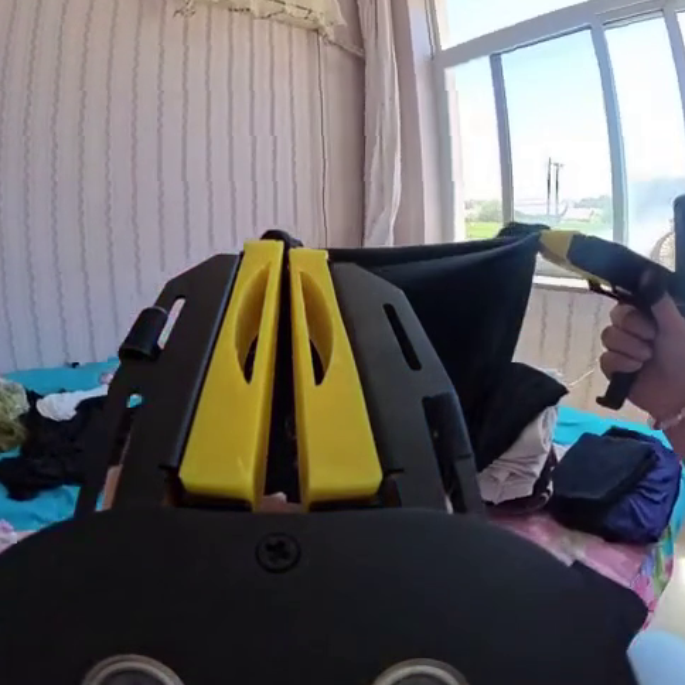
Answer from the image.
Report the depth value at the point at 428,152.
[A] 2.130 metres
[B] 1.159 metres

[A] 2.130 metres

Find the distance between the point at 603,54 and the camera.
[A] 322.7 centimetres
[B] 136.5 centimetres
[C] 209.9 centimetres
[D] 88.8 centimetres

[B] 136.5 centimetres

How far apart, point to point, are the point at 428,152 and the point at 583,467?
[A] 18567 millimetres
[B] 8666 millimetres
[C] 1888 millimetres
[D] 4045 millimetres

[C] 1888 millimetres

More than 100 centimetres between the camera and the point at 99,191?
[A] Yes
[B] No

[A] Yes

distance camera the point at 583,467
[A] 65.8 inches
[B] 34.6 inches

[B] 34.6 inches

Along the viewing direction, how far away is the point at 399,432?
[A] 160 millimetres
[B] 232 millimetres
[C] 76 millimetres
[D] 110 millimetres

[C] 76 millimetres

